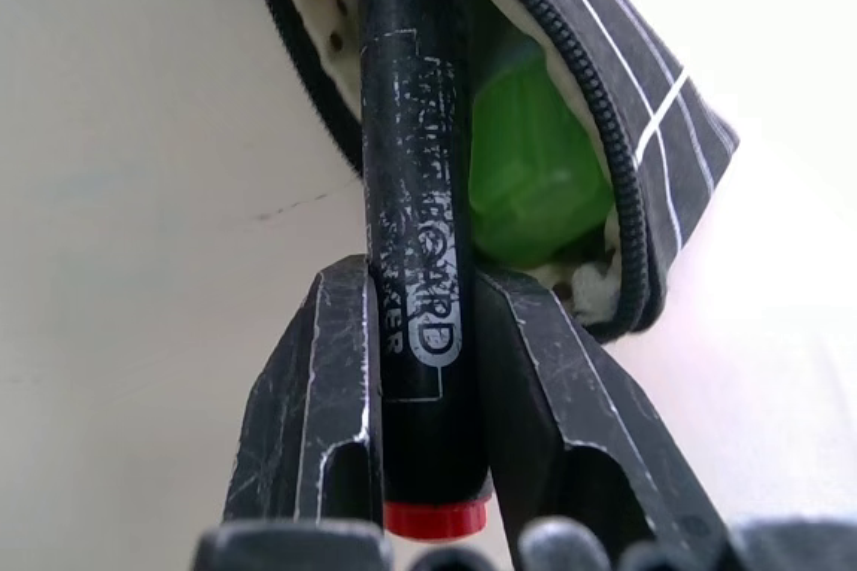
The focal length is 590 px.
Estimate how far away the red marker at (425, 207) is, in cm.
9.4
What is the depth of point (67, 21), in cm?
15.8
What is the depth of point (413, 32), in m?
0.097
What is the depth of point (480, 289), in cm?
8.8
